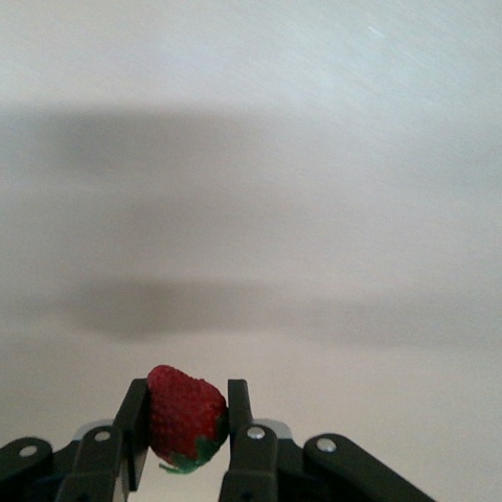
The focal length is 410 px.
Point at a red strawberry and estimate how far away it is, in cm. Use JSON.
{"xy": [188, 408], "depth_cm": 13.6}
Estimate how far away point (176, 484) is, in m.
0.293
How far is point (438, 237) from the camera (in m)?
0.217
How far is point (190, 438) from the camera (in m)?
0.132
